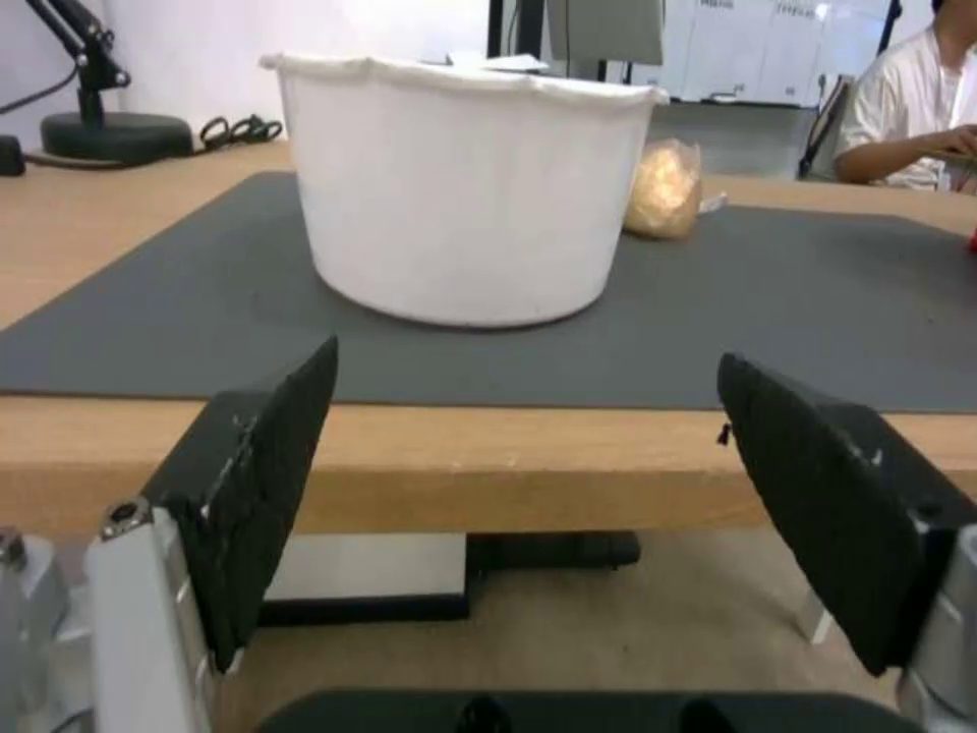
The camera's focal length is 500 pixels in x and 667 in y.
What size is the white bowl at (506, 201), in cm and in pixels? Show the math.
True size ~ 18.4 cm
Edge pixels: (298, 180), (622, 213)
Size in the image = sqrt((622 - 298)**2 + (213 - 180)**2) = 326 px
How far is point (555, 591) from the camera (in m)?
1.179
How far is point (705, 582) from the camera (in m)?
1.229
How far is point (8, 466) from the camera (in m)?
0.177
